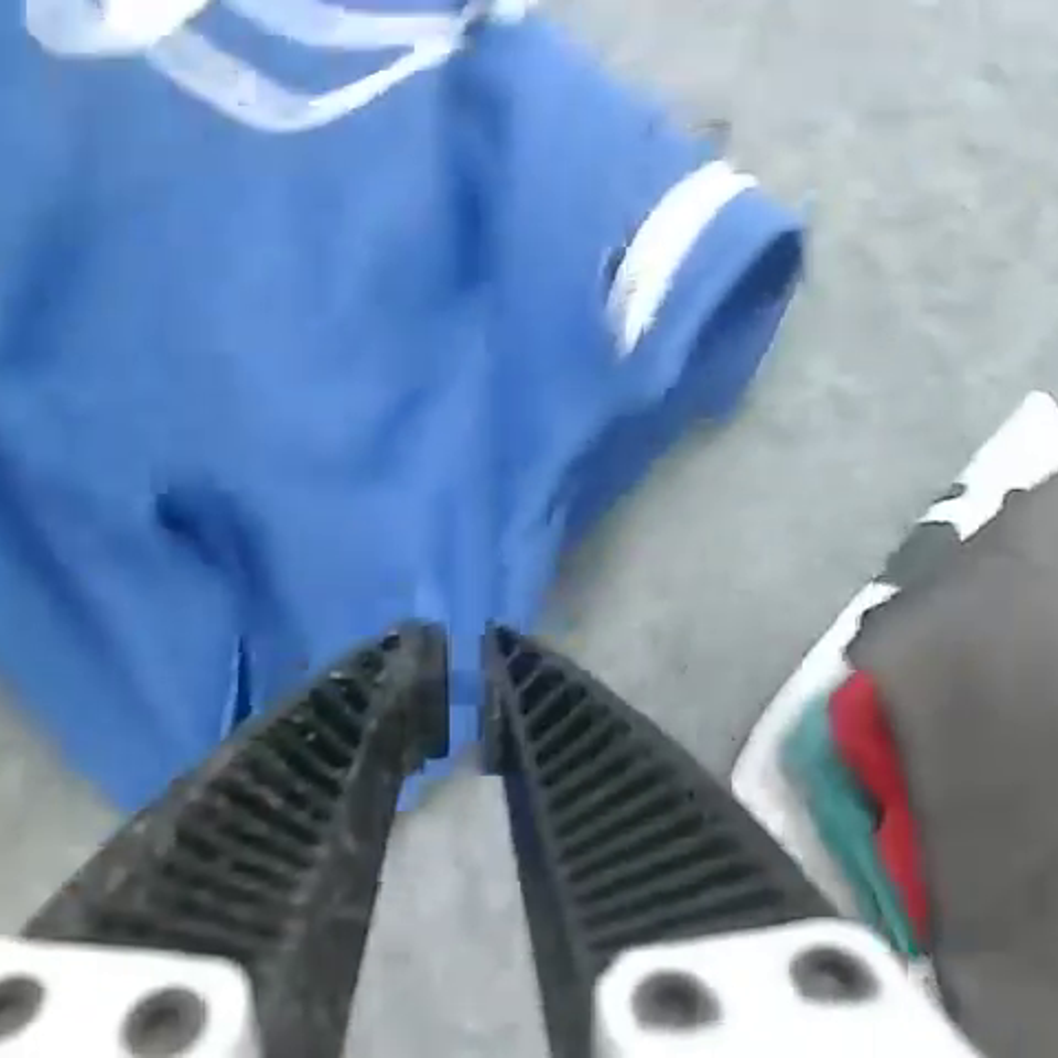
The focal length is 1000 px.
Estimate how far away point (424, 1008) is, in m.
0.251
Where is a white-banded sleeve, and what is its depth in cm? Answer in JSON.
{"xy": [686, 243], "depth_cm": 22.8}
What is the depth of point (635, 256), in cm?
23.2
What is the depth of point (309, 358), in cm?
23.8
